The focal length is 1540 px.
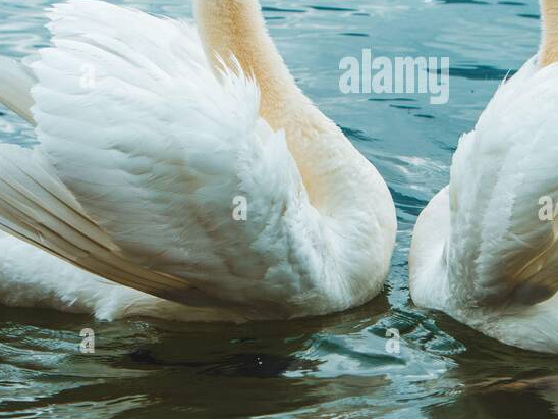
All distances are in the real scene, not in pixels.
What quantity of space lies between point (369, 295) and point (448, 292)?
1.64 feet

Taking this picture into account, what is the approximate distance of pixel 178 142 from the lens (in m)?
5.63

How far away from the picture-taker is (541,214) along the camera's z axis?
5.60 m

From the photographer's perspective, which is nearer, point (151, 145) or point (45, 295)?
point (151, 145)

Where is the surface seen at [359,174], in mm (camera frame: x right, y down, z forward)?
(359, -153, 6834)

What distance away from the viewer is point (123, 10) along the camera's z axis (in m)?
6.34

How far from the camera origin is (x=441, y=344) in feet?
21.0

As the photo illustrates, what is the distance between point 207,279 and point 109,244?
0.41m

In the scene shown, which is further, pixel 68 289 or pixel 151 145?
pixel 68 289

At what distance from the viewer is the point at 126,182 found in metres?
5.68

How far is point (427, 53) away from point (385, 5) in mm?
976

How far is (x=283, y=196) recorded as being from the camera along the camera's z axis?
5.92 metres

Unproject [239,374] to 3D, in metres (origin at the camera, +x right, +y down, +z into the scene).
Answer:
(-0.15, 0.66, 6.21)

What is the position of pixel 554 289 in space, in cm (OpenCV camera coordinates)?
(110, 32, 614)

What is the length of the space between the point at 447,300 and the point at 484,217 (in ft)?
2.50

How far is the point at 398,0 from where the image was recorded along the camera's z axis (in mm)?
10755

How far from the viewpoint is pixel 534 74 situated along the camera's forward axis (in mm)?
5946

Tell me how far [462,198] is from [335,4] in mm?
4994

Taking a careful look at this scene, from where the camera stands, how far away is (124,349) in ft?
21.2

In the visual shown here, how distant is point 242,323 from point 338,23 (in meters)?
4.11
